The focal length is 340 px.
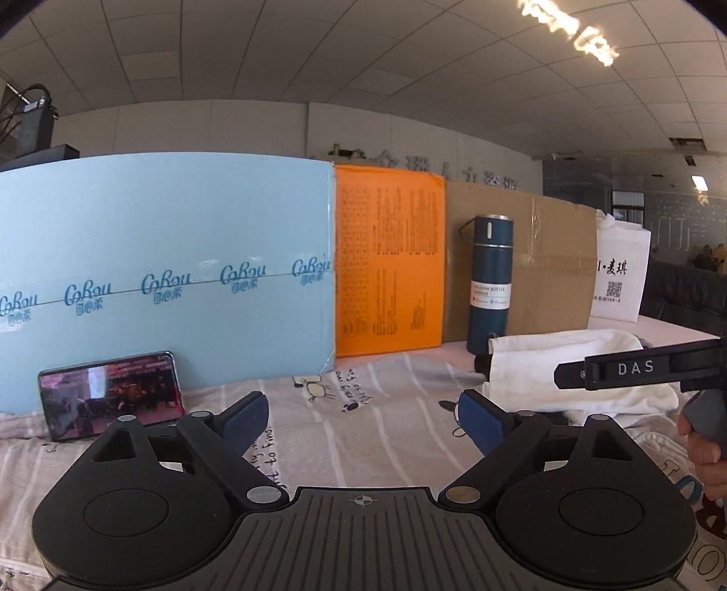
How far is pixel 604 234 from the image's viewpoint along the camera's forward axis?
661 mm

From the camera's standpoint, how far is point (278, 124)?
3.466 metres

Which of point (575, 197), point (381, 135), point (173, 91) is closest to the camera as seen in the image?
point (173, 91)

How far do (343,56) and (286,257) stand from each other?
306.1cm

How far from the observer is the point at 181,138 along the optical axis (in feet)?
9.911

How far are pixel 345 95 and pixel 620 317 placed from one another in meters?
3.769

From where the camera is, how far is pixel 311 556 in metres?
0.044

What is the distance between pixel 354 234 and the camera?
1.545 ft

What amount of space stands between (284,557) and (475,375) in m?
0.360

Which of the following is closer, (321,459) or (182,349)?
(321,459)

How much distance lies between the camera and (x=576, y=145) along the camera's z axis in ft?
13.244

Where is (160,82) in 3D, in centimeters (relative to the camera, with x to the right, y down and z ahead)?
(-206.0, -231.7, 235.6)

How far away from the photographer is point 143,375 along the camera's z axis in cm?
27.7

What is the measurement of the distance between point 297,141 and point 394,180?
3735 mm

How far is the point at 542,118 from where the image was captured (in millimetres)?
3386

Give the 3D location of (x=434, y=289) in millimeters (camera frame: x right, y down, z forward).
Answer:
(109, -36, 525)

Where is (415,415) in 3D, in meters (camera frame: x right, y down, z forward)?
(0.044, 0.090, 0.287)

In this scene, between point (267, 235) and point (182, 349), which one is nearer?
point (182, 349)

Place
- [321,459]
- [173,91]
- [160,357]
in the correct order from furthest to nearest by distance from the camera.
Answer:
[173,91] > [160,357] > [321,459]

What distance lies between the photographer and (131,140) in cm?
274.9

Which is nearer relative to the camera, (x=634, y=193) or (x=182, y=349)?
(x=182, y=349)

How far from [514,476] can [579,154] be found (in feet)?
20.475

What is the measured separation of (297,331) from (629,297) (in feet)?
2.712
